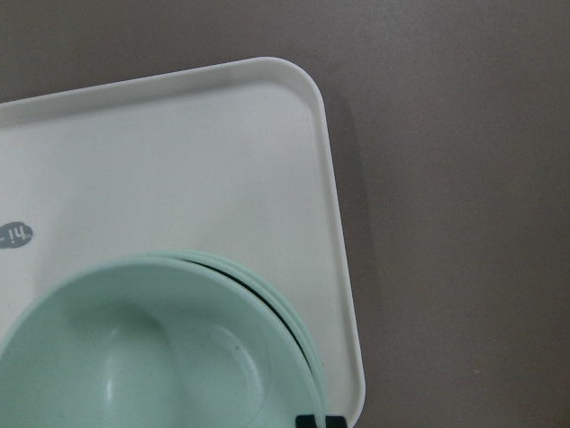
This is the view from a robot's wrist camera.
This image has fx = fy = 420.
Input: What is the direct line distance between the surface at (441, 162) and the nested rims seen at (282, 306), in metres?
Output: 0.123 metres
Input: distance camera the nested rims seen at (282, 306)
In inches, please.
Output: 9.2 inches
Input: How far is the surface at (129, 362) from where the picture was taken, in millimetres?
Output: 215 millimetres
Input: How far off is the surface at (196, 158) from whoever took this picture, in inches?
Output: 9.9 inches
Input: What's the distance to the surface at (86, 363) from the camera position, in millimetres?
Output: 207 millimetres
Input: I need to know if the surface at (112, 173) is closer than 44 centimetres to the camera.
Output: yes
